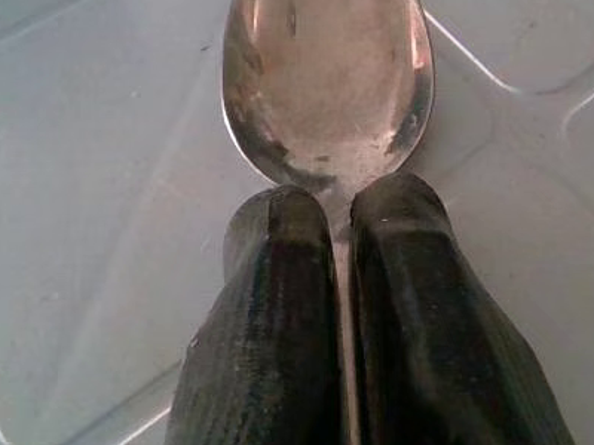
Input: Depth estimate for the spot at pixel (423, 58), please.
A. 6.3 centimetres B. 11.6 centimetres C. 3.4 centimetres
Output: B.
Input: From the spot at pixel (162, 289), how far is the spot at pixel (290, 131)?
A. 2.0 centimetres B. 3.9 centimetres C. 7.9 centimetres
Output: B.
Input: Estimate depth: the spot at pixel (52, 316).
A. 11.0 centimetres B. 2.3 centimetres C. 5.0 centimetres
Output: A.
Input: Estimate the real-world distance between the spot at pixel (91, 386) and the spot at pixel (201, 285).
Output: 2.5 centimetres
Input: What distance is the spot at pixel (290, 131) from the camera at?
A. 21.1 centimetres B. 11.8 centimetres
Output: B.
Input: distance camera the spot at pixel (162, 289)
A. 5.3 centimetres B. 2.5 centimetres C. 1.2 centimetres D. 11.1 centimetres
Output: D.
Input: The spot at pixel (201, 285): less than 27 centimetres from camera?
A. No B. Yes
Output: B.
